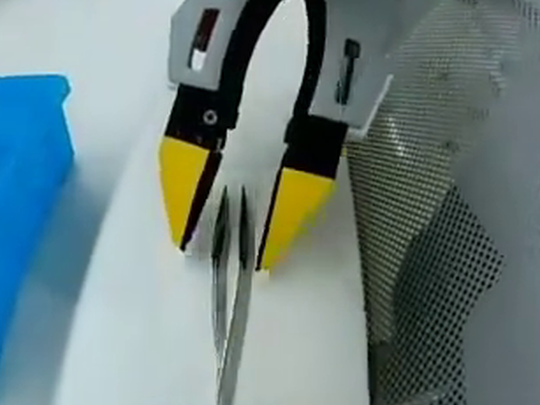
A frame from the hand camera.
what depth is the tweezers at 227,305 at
15.5 centimetres.
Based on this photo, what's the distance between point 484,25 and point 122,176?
25.2 centimetres.
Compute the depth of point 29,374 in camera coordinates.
11.7 centimetres.
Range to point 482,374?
14.0 centimetres.
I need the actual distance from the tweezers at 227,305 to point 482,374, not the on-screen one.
12.5 centimetres.
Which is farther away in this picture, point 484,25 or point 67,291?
Point 484,25.
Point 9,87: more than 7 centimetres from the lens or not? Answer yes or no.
Yes.
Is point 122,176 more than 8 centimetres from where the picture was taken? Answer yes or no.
Yes.
